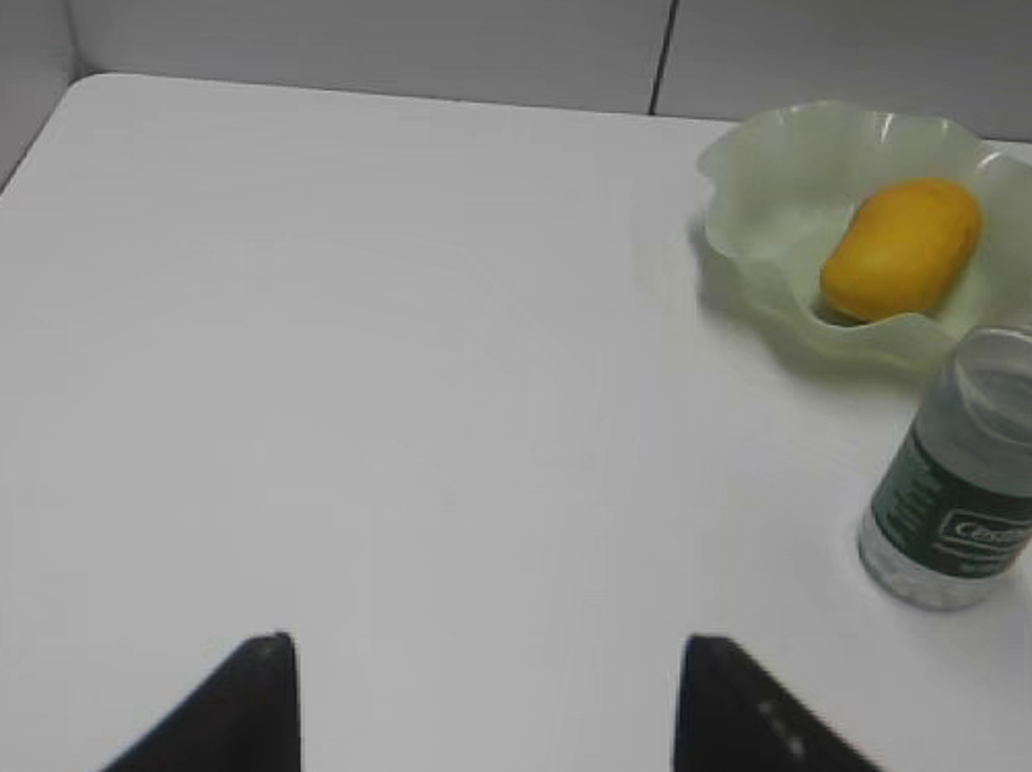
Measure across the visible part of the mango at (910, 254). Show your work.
Actual span ~ 6.2 cm
Endpoints: (854, 220), (954, 281)
Span in pixels = sqrt((954 - 854)**2 + (281 - 220)**2) = 117 px
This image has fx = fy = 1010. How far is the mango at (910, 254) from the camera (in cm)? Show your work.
Distance = focal length * actual span / span in pixels = 1010 * 6.2 / 117 = 53.5 cm
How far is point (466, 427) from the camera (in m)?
0.490
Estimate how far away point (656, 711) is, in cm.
39.1
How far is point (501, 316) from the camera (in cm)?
54.9
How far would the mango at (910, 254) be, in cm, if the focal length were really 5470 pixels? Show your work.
Distance = focal length * actual span / span in pixels = 5470 * 6.2 / 117 = 289.9 cm
